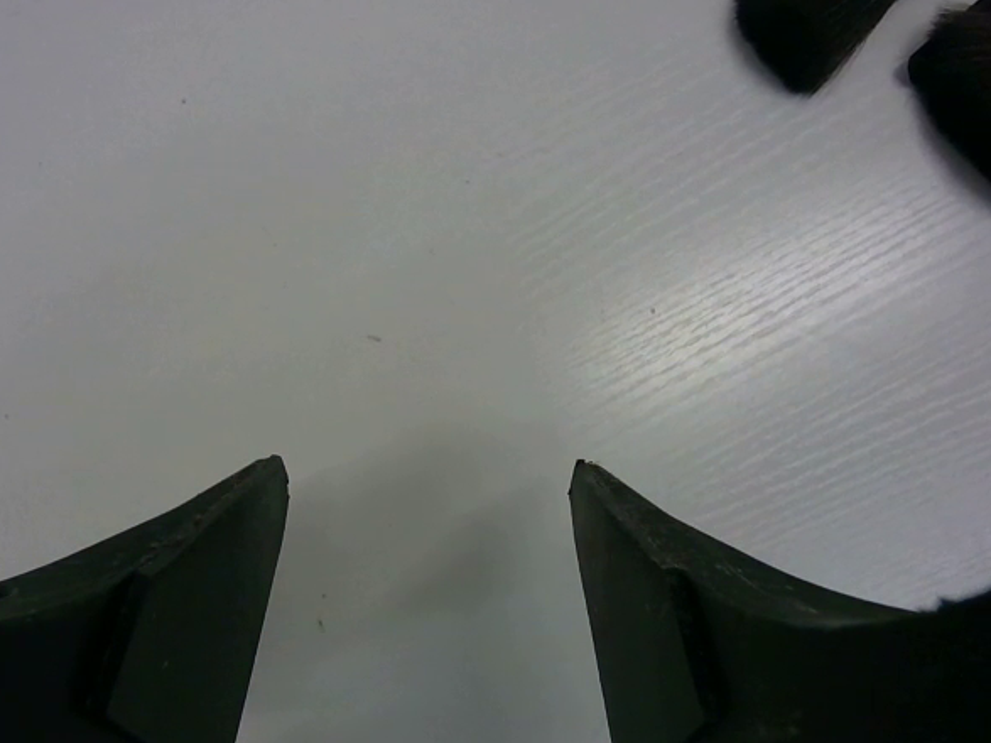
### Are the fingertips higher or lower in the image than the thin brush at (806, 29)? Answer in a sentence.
The fingertips are lower in the image.

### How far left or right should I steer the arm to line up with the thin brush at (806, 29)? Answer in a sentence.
The left/right gap between the gripper fingers and the thin brush at (806, 29) measures 110 millimetres to the right.

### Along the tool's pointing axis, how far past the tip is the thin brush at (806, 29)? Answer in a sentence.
The forward offset of the thin brush at (806, 29) from the gripper's fingertips along the gripper's axis is 122 millimetres.

